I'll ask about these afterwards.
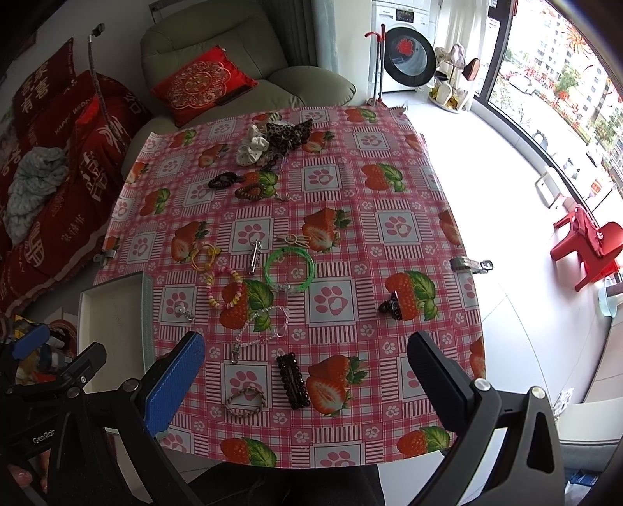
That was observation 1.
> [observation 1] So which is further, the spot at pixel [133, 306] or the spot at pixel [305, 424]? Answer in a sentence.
My answer is the spot at pixel [133, 306].
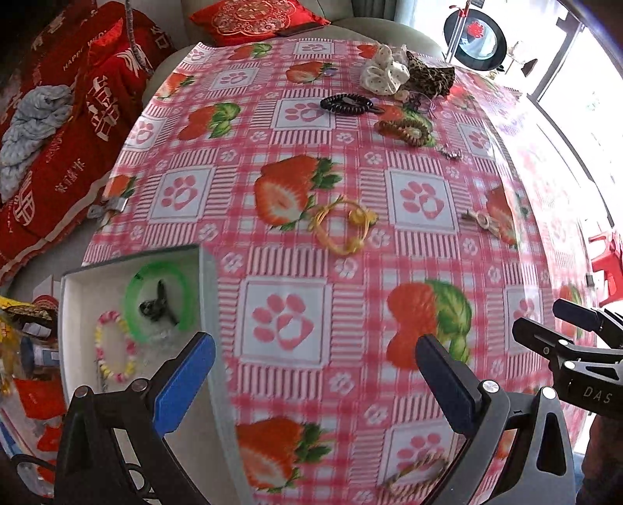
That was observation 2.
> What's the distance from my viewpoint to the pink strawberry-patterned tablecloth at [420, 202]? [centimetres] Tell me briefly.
Estimated at 21.7 cm.
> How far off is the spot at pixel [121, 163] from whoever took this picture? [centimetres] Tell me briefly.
Maybe 23.7 cm.
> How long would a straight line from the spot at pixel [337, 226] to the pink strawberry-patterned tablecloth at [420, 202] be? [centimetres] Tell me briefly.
About 9.1 cm apart.
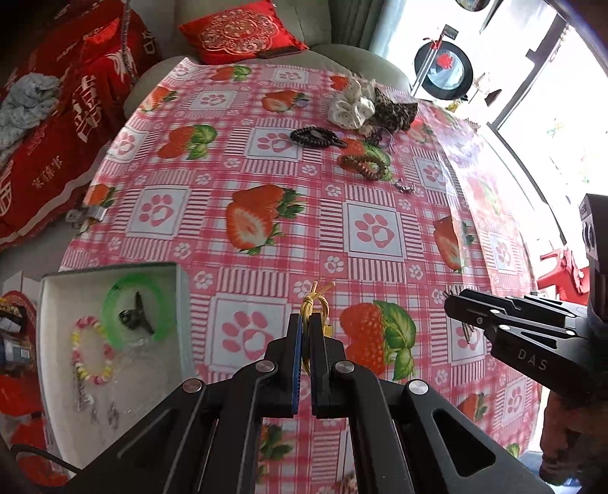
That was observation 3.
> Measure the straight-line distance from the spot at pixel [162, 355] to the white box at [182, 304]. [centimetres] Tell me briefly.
Best guess: 5.6 cm.
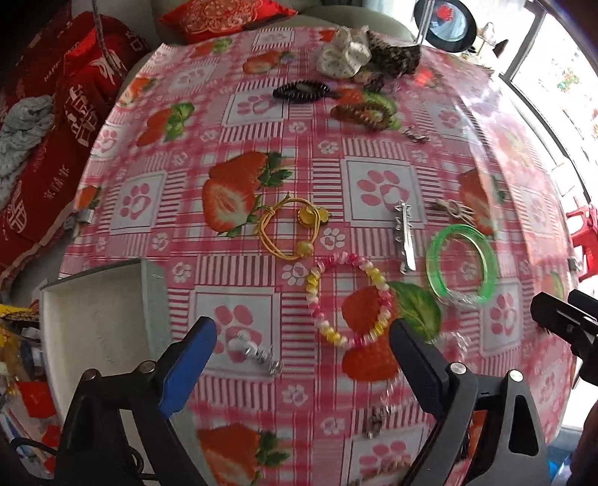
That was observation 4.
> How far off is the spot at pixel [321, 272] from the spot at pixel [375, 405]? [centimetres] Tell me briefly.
roughly 11.6 cm
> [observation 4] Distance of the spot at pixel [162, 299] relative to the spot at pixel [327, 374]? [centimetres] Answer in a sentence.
It comes to 14.3 cm.
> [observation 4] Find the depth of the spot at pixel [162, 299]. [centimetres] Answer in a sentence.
I'd say 16.0 cm.
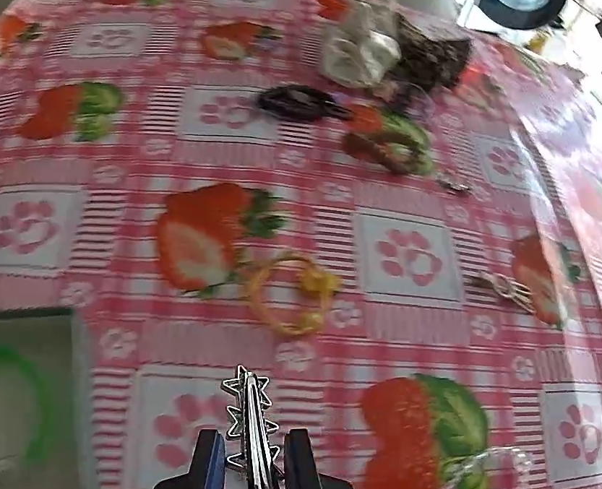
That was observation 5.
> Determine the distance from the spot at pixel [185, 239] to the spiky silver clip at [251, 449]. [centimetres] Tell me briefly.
Around 17.4 cm, point to point.
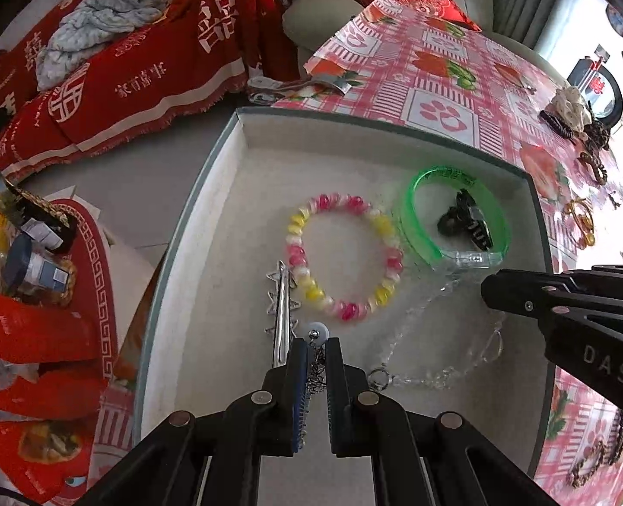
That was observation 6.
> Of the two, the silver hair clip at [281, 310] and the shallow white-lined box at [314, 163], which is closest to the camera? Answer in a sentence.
That's the silver hair clip.
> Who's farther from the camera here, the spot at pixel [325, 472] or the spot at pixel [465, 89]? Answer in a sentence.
That would be the spot at pixel [465, 89].
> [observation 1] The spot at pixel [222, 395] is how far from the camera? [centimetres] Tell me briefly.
About 30.1 cm from the camera.
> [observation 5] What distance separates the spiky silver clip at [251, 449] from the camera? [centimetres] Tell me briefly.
Approximately 11.6 cm.
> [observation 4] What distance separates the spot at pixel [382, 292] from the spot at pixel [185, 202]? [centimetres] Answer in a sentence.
The distance is about 19.1 cm.
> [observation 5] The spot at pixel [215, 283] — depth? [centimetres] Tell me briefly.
Roughly 25.5 cm.
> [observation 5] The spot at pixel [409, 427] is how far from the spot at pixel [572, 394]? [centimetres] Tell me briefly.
Roughly 13.9 cm.
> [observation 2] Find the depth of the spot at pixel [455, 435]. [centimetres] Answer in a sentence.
The spot at pixel [455, 435] sits about 15.2 cm away.
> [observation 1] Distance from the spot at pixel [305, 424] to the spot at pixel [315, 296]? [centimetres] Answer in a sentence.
It comes to 18.9 cm.
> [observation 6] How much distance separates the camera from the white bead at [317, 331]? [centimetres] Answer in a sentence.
The depth is 12.6 cm.
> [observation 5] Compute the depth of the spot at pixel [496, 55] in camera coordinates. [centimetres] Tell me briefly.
About 53.6 cm.
